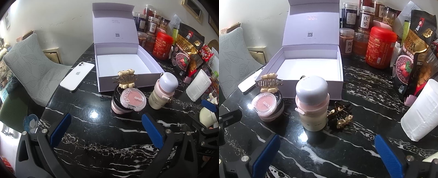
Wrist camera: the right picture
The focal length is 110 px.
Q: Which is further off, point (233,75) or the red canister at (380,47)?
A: point (233,75)
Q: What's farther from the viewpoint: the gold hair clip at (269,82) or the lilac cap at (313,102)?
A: the gold hair clip
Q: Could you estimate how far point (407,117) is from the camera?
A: 207mm
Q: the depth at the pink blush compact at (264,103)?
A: 186mm
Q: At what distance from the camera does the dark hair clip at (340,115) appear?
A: 209mm
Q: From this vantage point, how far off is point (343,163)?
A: 168mm
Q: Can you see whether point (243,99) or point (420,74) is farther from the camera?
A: point (243,99)
